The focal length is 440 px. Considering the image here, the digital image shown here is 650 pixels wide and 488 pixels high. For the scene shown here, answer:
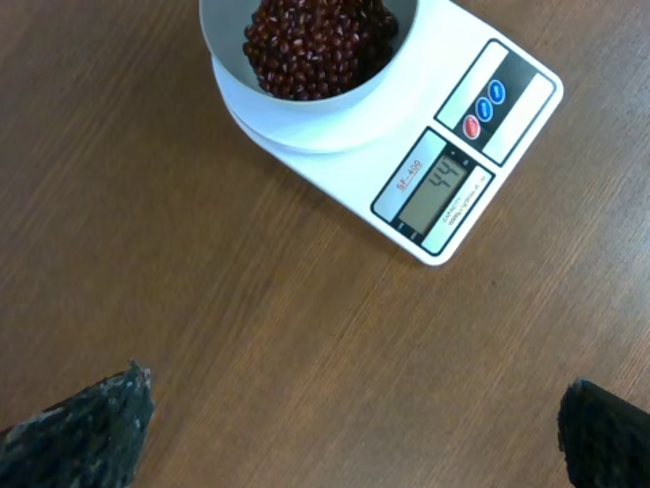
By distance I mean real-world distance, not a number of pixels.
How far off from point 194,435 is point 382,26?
0.984 feet

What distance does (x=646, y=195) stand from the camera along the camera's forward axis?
279 mm

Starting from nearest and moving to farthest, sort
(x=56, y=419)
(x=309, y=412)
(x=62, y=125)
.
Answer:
(x=56, y=419) < (x=309, y=412) < (x=62, y=125)

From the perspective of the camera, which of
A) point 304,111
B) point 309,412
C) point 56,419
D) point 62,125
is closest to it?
point 56,419

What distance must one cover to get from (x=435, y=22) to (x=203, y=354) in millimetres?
279

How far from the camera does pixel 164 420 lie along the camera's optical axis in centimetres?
32.0

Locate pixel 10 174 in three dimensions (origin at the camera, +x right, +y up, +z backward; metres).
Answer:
(-0.241, 0.054, -0.357)

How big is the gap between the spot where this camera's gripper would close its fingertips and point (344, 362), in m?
0.213

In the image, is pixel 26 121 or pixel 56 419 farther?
pixel 26 121

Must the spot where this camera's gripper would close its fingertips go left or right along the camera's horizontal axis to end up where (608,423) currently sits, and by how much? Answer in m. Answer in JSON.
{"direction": "right", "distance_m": 0.045}

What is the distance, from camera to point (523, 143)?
281mm

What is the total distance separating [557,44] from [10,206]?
0.424 metres

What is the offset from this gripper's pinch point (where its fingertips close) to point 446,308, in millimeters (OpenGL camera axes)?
(76, -10, -200)

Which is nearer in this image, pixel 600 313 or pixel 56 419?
pixel 56 419

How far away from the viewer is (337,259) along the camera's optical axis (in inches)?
12.19

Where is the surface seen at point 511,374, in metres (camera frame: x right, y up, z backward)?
(0.125, -0.088, -0.284)

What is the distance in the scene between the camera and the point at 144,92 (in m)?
0.345

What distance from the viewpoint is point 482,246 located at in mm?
294

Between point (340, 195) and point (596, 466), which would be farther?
point (340, 195)

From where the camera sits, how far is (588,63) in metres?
0.293

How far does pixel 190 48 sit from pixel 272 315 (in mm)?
211

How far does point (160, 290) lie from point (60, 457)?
0.881 ft

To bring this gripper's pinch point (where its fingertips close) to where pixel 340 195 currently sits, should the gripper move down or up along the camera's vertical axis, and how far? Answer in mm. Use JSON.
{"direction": "up", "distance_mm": 65}

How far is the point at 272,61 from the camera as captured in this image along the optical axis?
10.87 inches

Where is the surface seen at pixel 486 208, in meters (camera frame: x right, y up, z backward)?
(0.112, 0.025, -0.296)

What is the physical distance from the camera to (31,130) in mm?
357

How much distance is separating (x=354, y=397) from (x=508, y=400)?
10.4 cm
